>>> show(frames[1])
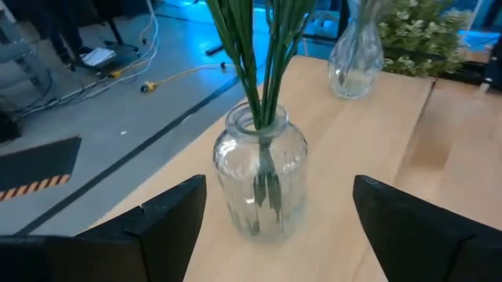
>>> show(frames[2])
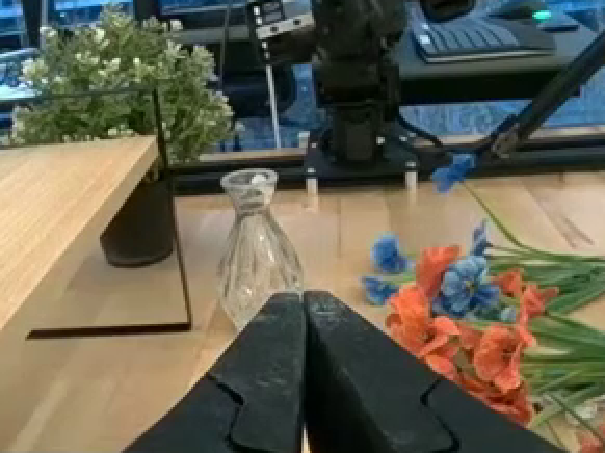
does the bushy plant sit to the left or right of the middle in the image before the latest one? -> right
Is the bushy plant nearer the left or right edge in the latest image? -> left
